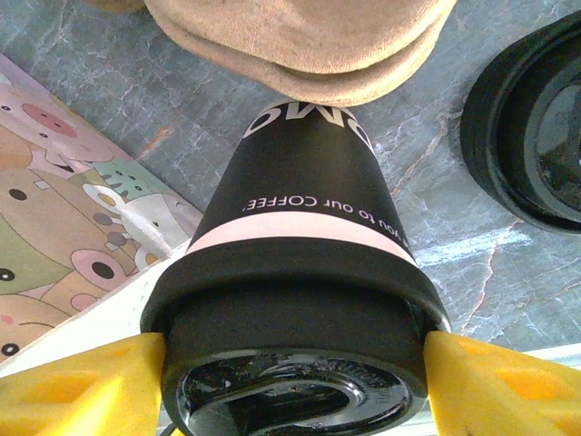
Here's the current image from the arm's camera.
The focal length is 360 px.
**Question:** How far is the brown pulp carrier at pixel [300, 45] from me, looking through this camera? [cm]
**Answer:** Approximately 9.9 cm

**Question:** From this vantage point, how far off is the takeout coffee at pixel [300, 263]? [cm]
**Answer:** Approximately 7.4 cm

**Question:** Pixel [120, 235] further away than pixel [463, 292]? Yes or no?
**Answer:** No

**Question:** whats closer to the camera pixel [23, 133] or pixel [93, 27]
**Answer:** Pixel [23, 133]

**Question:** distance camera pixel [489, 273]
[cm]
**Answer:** Approximately 19.4 cm

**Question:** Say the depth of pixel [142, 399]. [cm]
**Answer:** Approximately 7.9 cm

